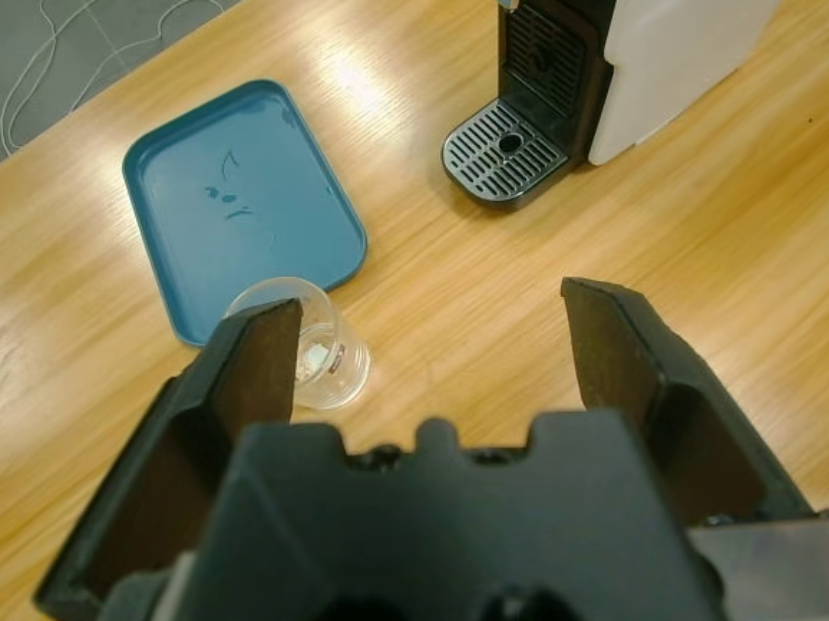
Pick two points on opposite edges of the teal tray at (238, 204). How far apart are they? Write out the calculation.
Actual size ~ 17.3 cm
Edge pixels: (146, 248), (330, 167)
Size in pixels = sqrt((330 - 146)**2 + (248 - 167)**2) = 201 px
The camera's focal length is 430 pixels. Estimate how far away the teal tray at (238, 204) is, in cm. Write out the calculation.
Distance = focal length * actual size / size in pixels = 430 * 17.3 / 201 = 37.0 cm
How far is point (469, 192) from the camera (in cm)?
32.6
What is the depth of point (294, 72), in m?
0.42
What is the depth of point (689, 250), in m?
0.32
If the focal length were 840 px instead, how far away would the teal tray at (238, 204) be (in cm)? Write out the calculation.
Distance = focal length * actual size / size in pixels = 840 * 17.3 / 201 = 72.3 cm
